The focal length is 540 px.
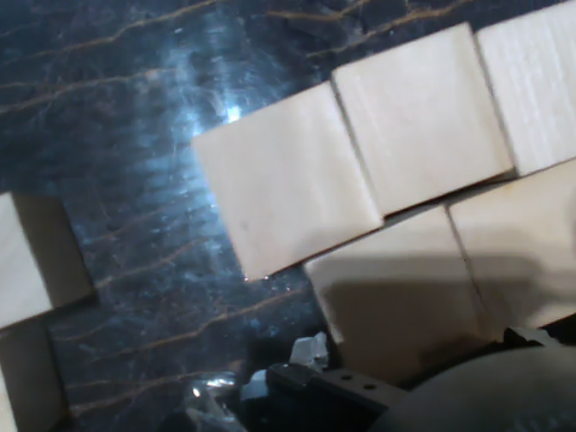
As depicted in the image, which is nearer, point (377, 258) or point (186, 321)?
point (377, 258)

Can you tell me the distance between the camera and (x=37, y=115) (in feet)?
0.88

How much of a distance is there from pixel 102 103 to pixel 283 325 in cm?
13.9

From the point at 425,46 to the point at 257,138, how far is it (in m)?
0.08

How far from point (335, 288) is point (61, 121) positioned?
156 mm

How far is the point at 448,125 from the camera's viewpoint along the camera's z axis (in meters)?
0.21

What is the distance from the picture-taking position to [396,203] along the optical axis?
0.21m

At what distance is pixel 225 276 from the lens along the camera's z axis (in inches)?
10.58

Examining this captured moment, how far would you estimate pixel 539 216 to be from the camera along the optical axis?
21.5 centimetres

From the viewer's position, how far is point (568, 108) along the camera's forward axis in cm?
21.5

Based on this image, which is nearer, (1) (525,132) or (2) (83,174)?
(1) (525,132)

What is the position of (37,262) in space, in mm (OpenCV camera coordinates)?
(-97, 18, 219)

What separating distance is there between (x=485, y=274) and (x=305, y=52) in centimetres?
13.8

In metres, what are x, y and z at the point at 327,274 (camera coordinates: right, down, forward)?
(0.015, 0.023, 0.212)

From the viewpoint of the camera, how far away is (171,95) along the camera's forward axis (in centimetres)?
26.9

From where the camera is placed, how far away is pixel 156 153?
10.57 inches

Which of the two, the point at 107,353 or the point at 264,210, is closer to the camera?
the point at 264,210

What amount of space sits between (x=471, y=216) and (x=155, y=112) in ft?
0.51

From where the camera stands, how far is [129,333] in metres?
0.27

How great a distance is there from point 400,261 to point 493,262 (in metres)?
0.04

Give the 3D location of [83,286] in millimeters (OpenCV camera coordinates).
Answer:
(-94, 32, 258)
